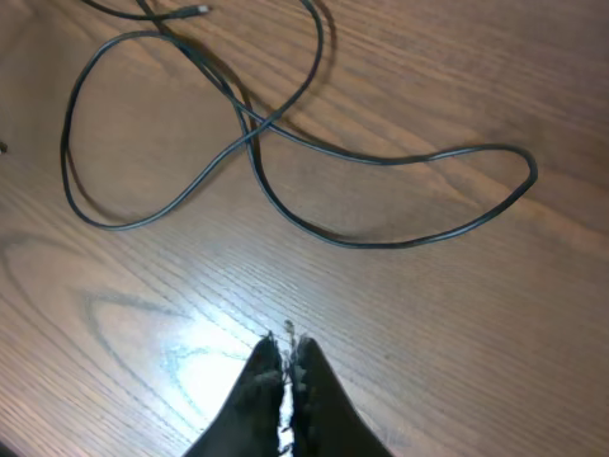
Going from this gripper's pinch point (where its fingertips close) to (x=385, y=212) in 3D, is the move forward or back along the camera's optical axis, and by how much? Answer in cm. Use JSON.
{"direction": "forward", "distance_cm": 22.7}

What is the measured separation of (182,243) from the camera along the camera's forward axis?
348mm

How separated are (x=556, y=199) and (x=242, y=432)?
309 mm

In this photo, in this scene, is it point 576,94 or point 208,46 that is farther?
point 208,46

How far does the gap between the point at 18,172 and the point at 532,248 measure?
45.2 cm

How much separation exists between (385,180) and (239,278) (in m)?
0.141

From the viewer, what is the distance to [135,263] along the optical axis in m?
0.355

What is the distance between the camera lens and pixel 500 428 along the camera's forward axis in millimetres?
302

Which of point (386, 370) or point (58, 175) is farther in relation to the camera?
point (58, 175)

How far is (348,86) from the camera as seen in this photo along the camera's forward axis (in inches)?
13.00

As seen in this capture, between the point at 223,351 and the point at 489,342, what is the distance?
8.01 inches

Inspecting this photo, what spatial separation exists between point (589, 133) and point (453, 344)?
0.582 ft

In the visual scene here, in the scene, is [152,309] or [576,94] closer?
[576,94]

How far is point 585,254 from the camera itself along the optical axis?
0.977ft

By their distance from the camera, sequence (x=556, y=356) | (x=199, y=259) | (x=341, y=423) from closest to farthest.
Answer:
(x=341, y=423) < (x=556, y=356) < (x=199, y=259)

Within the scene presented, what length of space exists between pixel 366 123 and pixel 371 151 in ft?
0.074

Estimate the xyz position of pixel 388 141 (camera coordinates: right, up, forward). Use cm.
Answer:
(6.5, 6.7, 32.3)

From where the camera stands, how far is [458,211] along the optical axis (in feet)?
1.026

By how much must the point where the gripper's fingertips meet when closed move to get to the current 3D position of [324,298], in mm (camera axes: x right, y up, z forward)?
(21, -21, 232)

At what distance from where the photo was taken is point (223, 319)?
0.339 metres

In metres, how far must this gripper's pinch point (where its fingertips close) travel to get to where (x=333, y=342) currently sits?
0.237

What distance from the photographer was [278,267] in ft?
1.095

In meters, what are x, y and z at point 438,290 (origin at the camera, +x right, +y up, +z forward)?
(0.099, -0.046, 0.313)

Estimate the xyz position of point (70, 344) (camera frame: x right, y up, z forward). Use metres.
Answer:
(-0.215, -0.107, 0.363)

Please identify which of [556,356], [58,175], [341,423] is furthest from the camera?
[58,175]

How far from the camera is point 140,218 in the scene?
1.168ft

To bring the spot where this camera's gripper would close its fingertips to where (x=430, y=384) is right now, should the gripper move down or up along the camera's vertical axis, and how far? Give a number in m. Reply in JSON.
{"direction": "down", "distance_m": 0.081}
